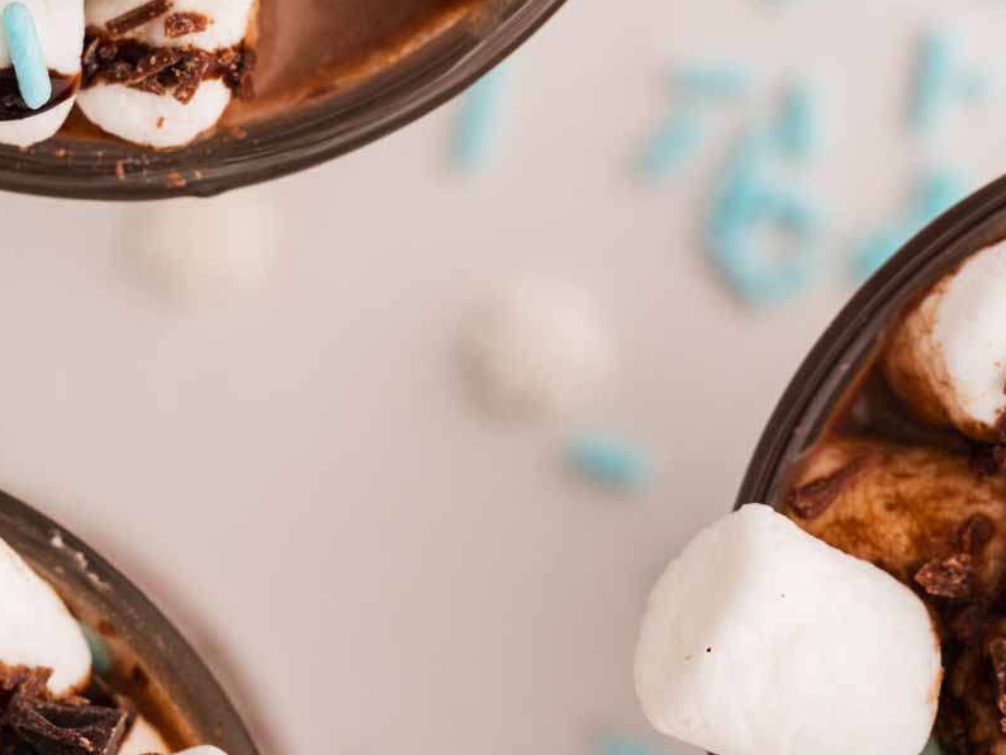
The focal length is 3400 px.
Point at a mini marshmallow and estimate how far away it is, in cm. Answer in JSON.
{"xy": [789, 661], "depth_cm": 17.5}
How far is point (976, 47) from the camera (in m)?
0.218
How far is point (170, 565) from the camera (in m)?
0.216
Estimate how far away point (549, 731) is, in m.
0.217
